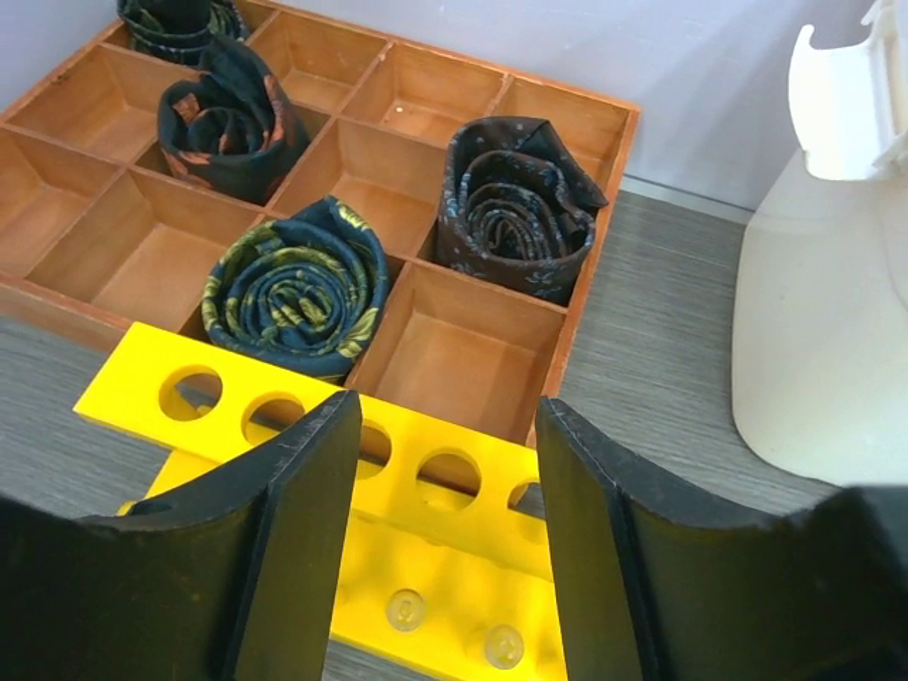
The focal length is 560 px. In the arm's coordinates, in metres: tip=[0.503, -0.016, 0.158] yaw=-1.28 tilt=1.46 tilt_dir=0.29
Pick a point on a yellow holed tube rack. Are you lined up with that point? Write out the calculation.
Yellow holed tube rack: at (446, 589)
Where the gripper would land if lowered vertically: (436, 466)
Offset right in the picture ≈ 0.010 m
Offset up in the picture ≈ -0.027 m
Picture right, in the arm's axes = (cos(yaw), sin(yaw)) = (cos(-1.28), sin(-1.28)) = (0.287, -0.958)
Picture up, in the arm's axes = (-sin(yaw), cos(yaw)) = (0.958, 0.287)
Move = offset right × picture right + offset up × picture up = 0.010 × (0.287, -0.958) + (-0.027) × (0.958, 0.287) = (-0.023, -0.017) m
Goal = tip + move = (0.503, -0.016) + (-0.023, -0.017) = (0.480, -0.033) m
Distance to move = √((-0.023)² + (-0.017)²) = 0.029 m
Lined up (within 0.02 m)? 0.029 ≥ 0.02, so no
